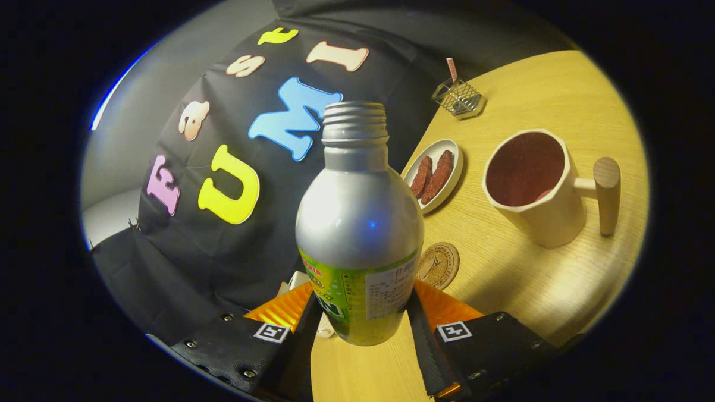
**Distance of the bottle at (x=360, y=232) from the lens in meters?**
0.074 m.

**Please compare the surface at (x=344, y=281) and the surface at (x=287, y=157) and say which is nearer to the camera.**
The surface at (x=344, y=281).

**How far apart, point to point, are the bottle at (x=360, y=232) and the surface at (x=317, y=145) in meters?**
0.658 m.

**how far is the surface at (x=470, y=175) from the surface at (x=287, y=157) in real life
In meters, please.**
0.594 m.

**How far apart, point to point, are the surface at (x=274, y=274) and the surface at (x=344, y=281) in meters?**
0.790 m.

